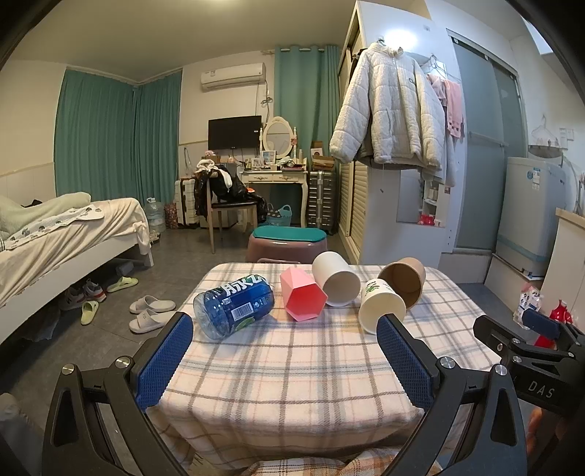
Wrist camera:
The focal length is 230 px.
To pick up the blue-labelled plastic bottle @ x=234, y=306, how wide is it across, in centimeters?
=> Roughly 6.7 centimeters.
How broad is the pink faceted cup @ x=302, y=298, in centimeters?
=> Roughly 6.0 centimeters.
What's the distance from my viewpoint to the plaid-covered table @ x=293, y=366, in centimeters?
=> Roughly 26.0 centimeters.
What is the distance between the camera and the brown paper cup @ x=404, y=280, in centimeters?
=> Roughly 36.5 centimeters.
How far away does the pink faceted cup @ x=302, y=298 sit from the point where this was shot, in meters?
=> Roughly 0.339 meters.
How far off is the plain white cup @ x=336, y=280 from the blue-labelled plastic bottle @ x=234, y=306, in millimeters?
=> Roughly 173 millimeters.
